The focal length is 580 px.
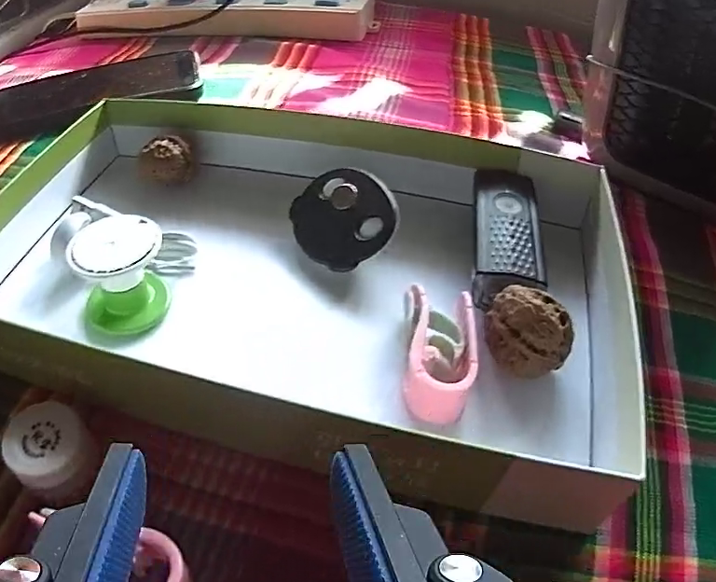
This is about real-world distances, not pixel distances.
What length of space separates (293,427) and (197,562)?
0.048 m

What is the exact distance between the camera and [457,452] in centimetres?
13.9

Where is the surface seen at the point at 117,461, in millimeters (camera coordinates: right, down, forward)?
(-46, 33, 101)

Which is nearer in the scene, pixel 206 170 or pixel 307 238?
pixel 307 238

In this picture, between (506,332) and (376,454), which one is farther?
(506,332)

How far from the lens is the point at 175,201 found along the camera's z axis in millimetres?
253

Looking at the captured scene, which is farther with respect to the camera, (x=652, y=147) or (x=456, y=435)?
(x=652, y=147)

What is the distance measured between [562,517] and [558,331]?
58mm

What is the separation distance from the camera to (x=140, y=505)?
0.334 feet

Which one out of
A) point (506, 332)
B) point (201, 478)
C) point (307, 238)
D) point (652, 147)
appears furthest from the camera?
point (652, 147)

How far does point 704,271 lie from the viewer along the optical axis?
0.246m

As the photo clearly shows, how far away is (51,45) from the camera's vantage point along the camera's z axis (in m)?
0.436

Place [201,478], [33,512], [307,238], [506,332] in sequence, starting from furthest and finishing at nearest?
[307,238]
[506,332]
[201,478]
[33,512]

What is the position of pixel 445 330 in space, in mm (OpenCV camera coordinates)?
(30, 13, 194)

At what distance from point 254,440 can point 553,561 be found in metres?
0.097

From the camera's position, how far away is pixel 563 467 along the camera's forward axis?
0.436ft

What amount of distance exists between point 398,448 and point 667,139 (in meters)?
0.218

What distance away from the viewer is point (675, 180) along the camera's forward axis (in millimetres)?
263

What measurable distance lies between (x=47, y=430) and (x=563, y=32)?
0.533m

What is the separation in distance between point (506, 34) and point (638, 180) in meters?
0.244

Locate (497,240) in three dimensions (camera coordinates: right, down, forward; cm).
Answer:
(5.2, -1.9, 21.0)

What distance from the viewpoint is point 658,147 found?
258mm

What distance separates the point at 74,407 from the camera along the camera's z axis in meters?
0.173
